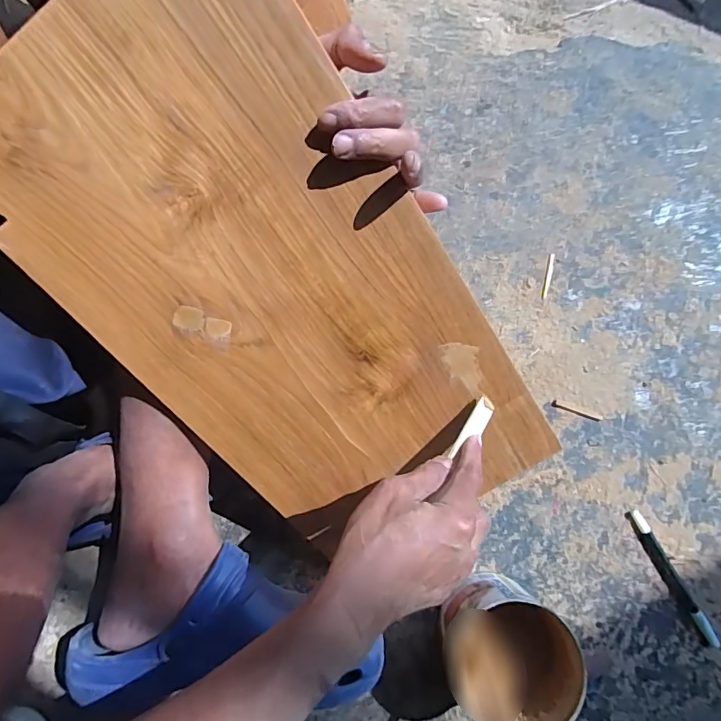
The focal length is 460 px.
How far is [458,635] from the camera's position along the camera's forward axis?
0.437m

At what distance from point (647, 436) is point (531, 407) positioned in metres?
0.201

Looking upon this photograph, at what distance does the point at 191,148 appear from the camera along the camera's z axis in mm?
307

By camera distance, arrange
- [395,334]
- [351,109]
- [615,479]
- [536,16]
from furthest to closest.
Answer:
[536,16], [615,479], [395,334], [351,109]

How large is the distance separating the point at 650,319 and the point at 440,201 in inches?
14.01

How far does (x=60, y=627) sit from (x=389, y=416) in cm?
42.1

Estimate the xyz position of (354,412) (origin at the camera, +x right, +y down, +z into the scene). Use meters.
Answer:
(-0.005, 0.046, 0.403)

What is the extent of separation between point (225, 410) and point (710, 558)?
1.700 ft

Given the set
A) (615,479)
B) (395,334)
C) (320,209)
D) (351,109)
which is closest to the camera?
(351,109)

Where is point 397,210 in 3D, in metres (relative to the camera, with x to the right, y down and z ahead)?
(0.027, -0.108, 0.333)

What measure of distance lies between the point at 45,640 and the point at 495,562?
0.480 meters

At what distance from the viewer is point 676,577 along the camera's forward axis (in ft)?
1.580

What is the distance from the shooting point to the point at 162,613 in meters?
0.394

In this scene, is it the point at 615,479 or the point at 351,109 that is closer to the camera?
the point at 351,109

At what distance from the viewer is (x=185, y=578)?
401mm

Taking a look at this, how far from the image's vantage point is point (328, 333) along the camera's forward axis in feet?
1.213

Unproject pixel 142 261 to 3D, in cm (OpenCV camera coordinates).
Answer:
(-15.8, -7.1, 33.4)

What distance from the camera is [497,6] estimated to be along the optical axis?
696mm

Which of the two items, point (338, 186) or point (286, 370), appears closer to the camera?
point (338, 186)

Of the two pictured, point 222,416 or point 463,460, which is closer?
point 463,460

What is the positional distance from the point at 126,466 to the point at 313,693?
252 millimetres

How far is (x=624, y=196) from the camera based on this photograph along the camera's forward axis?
1.893 ft

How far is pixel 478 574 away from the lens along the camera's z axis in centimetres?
49.1
